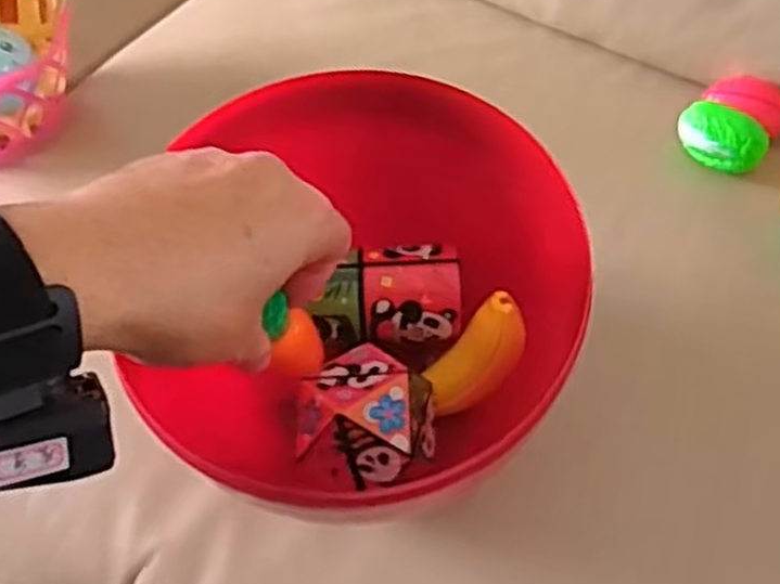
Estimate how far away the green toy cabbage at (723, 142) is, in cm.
58.2
